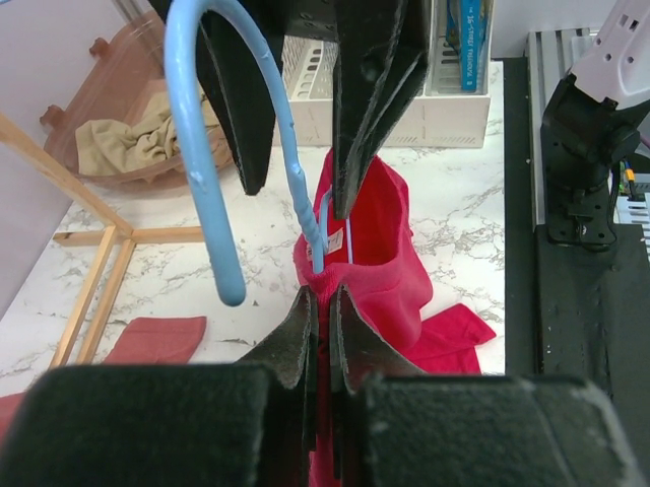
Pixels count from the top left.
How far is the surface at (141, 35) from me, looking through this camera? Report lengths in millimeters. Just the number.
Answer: 777
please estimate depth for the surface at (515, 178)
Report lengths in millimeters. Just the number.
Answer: 537
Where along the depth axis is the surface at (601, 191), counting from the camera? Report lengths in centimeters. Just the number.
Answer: 47.9
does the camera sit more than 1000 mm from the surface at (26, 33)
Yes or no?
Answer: no
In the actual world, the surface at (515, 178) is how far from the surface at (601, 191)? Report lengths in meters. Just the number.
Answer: 0.101
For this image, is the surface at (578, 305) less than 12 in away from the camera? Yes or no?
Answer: no
